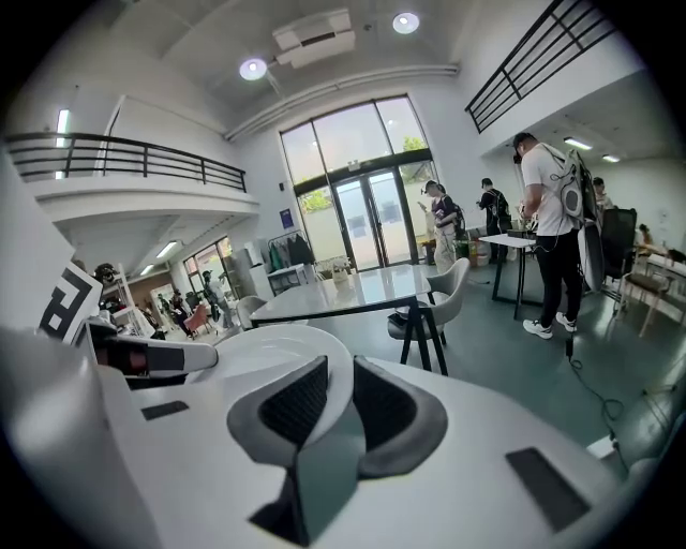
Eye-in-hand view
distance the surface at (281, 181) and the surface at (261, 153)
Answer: ~3.4 feet
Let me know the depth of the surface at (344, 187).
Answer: ~11.8 feet
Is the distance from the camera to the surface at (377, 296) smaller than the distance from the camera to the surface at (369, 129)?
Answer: Yes
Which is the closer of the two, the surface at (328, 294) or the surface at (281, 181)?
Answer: The surface at (328, 294)
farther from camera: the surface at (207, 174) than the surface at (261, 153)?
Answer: No
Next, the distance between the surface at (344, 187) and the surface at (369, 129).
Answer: ~5.4 feet
